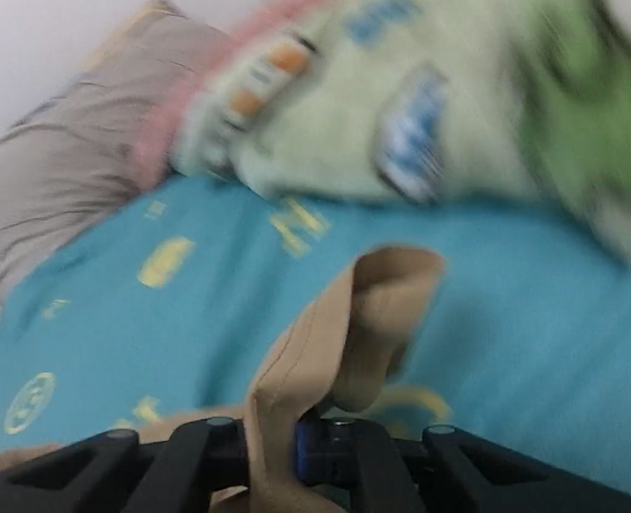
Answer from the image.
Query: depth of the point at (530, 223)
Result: The camera is 21.6 centimetres from the point at (530, 223).
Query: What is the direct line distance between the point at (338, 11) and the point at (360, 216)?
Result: 19.5 centimetres or so.
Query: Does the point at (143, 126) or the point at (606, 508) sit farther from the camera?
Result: The point at (143, 126) lies farther out.
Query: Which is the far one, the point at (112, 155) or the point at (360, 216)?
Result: The point at (112, 155) is the farther one.
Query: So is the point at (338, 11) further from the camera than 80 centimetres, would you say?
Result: No.
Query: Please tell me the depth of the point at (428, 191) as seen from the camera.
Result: I'd say 26.2 centimetres.
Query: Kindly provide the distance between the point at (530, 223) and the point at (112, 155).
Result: Approximately 71.4 centimetres.
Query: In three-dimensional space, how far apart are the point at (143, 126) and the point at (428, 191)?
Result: approx 64.9 centimetres
